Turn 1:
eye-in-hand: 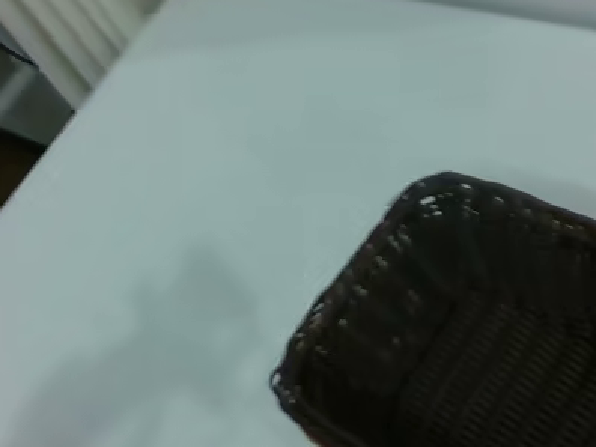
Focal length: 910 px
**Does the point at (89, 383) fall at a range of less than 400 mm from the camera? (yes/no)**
no

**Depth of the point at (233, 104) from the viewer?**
951 mm or so.

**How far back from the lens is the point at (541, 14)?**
Its depth is about 860 mm.

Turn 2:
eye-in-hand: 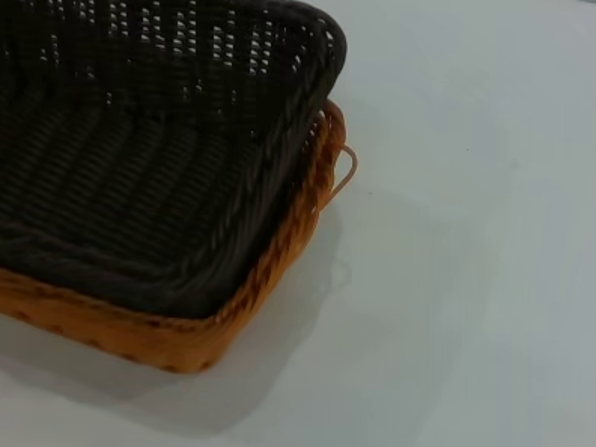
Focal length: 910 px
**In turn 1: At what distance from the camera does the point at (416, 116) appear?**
Somewhere near 845 mm.

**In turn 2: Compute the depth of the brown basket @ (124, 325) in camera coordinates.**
The depth is 455 mm.

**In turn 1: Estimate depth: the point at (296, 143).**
About 884 mm from the camera.

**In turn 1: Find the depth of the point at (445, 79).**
Maybe 856 mm.

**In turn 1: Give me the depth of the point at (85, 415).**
About 790 mm.

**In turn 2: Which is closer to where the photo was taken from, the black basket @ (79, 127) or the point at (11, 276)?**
The point at (11, 276) is nearer.

